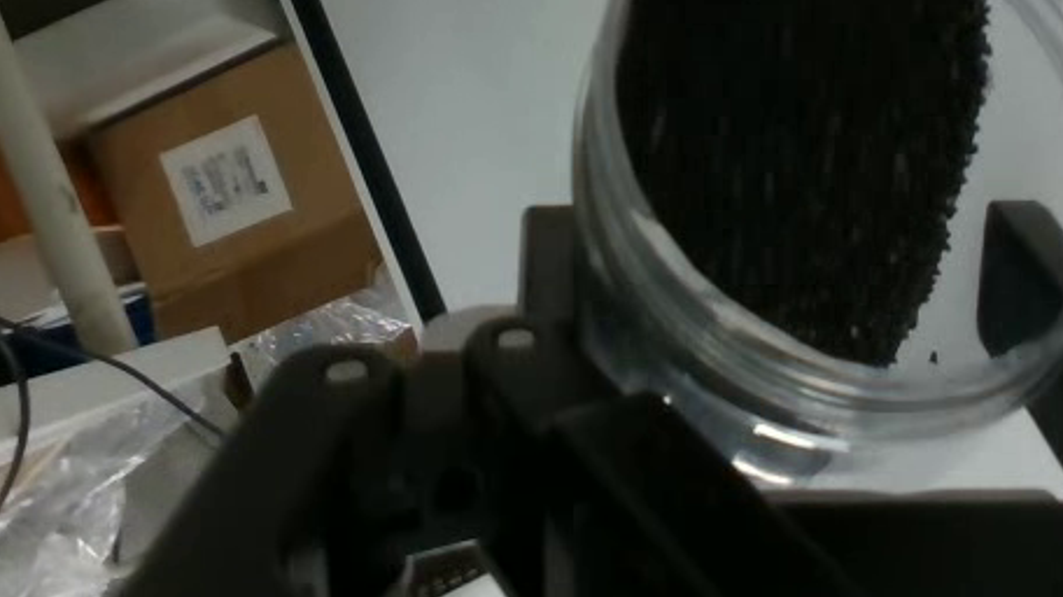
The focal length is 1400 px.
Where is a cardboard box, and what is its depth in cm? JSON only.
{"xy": [229, 178], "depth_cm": 128.6}
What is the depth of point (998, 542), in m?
0.11
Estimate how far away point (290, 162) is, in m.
1.28
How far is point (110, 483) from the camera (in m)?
1.86
